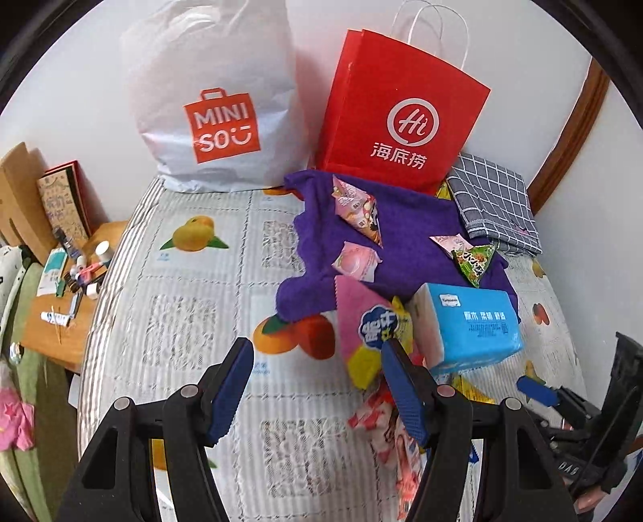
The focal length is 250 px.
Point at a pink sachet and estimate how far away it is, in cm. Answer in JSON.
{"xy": [358, 262], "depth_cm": 27.5}
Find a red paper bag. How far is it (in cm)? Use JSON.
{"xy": [402, 111], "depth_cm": 27.8}
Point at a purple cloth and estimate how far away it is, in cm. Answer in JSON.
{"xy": [409, 216], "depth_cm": 39.3}
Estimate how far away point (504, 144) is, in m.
0.42
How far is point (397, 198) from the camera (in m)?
0.39
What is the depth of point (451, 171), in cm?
41.0
